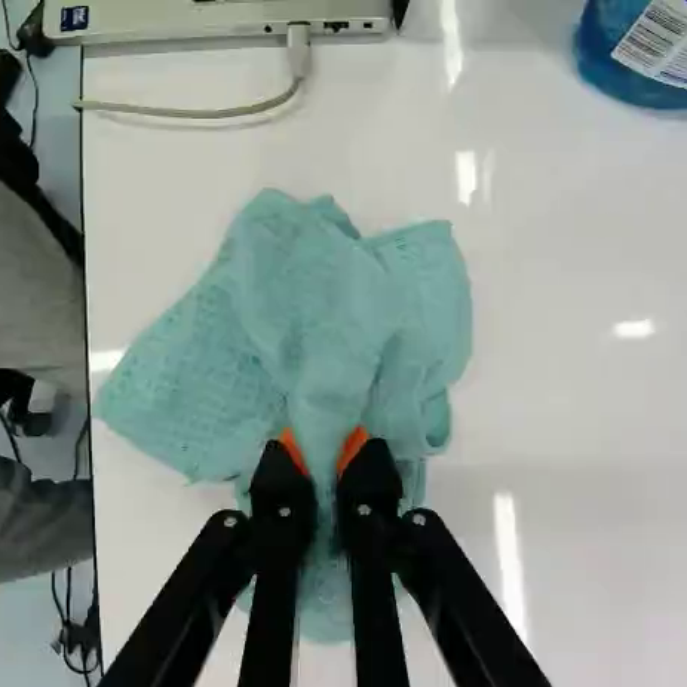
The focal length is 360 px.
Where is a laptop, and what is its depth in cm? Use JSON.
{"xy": [70, 21], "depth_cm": 21.2}
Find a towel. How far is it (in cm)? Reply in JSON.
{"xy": [318, 330], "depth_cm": 15.2}
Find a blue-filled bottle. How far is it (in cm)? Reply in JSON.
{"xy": [655, 52], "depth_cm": 19.2}
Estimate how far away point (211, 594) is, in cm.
10.5
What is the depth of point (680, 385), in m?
0.211
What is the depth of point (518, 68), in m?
0.228
